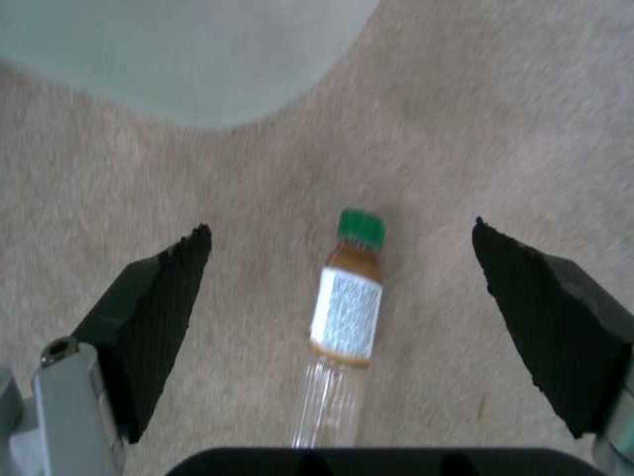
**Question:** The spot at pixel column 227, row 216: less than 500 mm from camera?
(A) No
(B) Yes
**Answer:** (B)

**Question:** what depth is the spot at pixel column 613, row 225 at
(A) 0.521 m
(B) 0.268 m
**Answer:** (B)

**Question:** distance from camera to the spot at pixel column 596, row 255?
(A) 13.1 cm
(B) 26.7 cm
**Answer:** (B)

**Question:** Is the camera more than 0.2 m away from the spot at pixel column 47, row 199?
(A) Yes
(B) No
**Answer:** (A)

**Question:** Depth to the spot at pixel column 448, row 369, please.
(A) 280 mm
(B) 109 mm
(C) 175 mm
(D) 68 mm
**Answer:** (A)

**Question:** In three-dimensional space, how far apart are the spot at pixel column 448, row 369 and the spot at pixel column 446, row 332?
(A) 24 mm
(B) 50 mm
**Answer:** (A)

